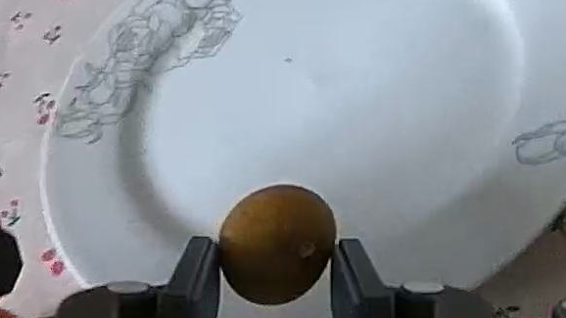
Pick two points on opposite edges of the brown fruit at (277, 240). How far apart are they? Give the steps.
Physical span ≈ 2.4 cm
Endpoints: (277, 185), (277, 304)
Span in the image = 304 - 185 = 119 px
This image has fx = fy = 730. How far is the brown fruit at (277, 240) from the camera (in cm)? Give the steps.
Depth = focal length * physical span / span in the image = 730 * 2.4 / 119 = 14.7 cm
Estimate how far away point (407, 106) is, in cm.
23.8
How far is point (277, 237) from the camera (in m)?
0.138
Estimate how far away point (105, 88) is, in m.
0.286
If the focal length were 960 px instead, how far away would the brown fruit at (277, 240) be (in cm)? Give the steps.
Depth = focal length * physical span / span in the image = 960 * 2.4 / 119 = 19.4 cm
